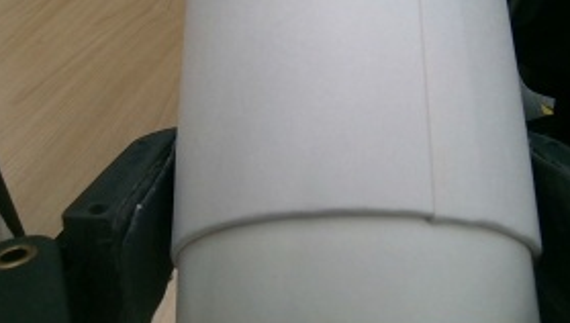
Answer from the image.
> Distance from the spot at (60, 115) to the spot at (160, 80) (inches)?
approx 3.2 inches
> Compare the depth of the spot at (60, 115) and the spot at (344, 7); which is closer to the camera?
Going with the spot at (344, 7).
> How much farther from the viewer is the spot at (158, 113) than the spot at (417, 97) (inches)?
Around 10.9 inches deeper.
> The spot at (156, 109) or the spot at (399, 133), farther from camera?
That's the spot at (156, 109).
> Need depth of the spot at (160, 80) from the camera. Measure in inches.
Maybe 14.4 inches.
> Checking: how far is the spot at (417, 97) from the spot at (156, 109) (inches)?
My estimate is 12.0 inches.
